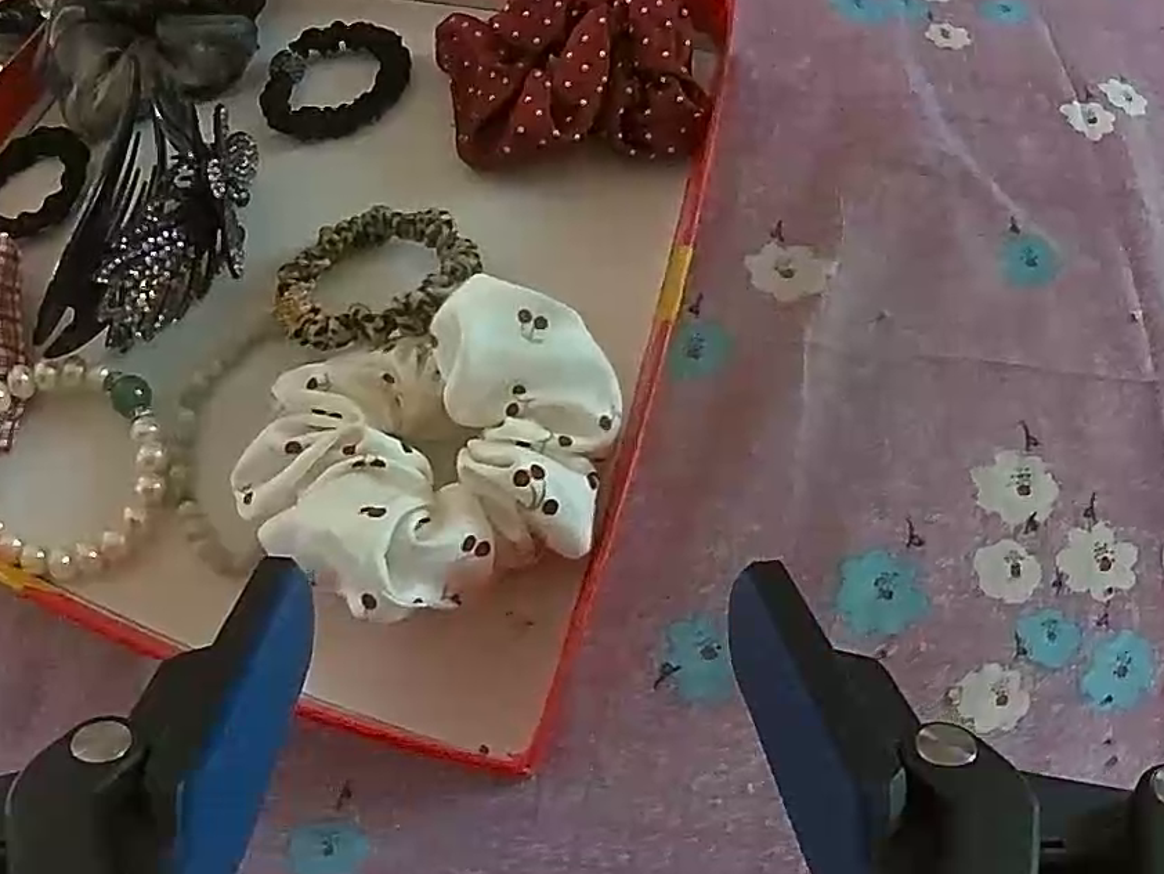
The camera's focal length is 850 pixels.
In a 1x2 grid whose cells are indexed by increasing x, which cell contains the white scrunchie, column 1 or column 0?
column 0

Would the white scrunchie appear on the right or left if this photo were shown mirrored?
right

